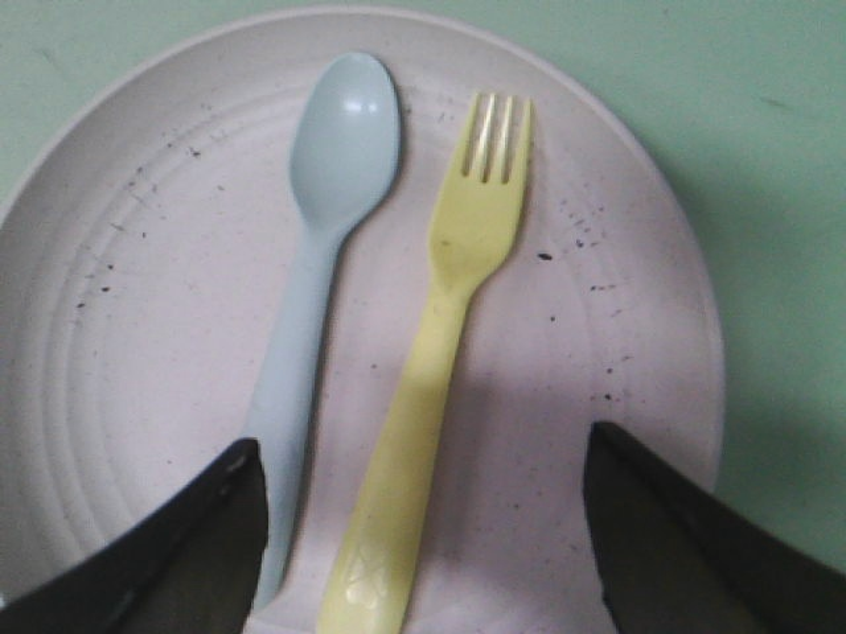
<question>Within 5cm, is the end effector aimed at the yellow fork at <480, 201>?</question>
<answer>yes</answer>
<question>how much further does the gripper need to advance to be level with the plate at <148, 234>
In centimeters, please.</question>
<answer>The plate at <148, 234>: 10.4cm.</answer>
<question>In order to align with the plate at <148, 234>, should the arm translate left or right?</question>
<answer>Left, as far as I can tell.</answer>
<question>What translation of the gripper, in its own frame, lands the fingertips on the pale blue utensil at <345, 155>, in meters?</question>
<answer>It's 0.026m left, 0.043m up and 0.105m forward.</answer>
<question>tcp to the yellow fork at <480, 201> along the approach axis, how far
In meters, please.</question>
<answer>Something like 0.090m.</answer>
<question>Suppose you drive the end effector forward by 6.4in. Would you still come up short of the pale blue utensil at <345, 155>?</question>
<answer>no</answer>
